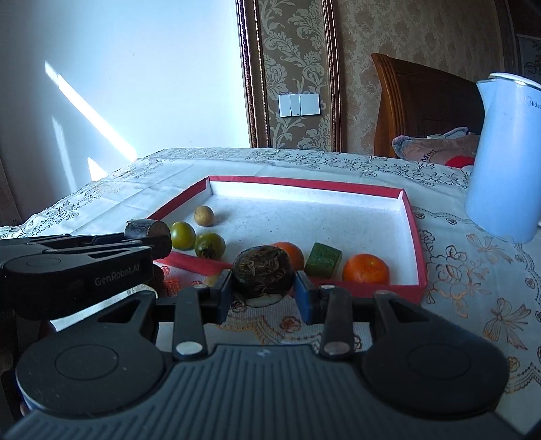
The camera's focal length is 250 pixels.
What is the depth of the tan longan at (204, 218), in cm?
34.5
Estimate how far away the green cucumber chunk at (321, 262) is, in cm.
22.6
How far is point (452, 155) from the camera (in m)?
0.82
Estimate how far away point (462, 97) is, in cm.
112.3
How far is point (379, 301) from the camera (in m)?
0.08
